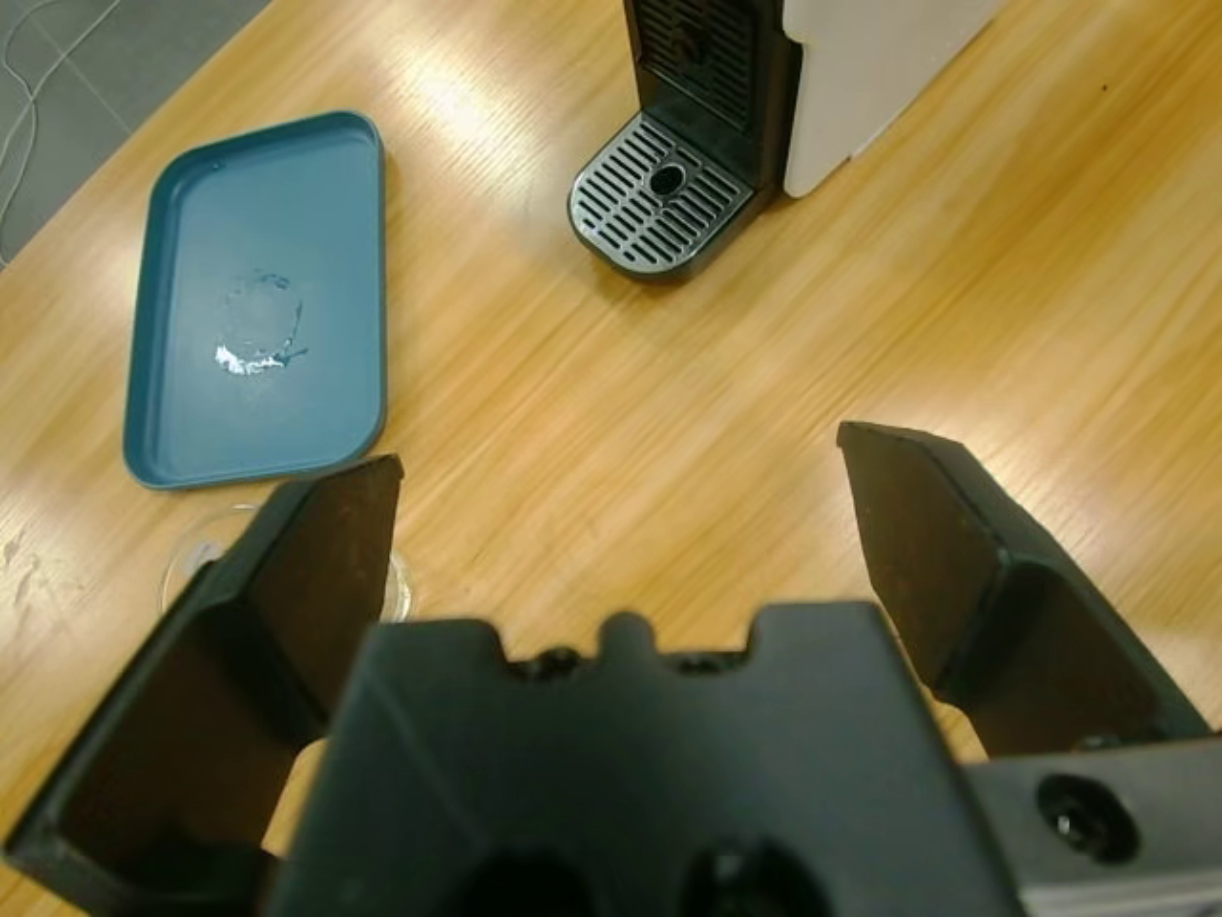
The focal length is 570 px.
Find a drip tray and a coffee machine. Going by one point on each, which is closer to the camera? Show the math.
Drip tray: at (652, 201), depth ≈ 30.0 cm
Coffee machine: at (766, 94), depth ≈ 23.6 cm
Comparison: 23.6 < 30.0
Answer: coffee machine
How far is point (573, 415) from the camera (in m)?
0.31
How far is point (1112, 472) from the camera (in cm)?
26.2
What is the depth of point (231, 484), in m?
0.34
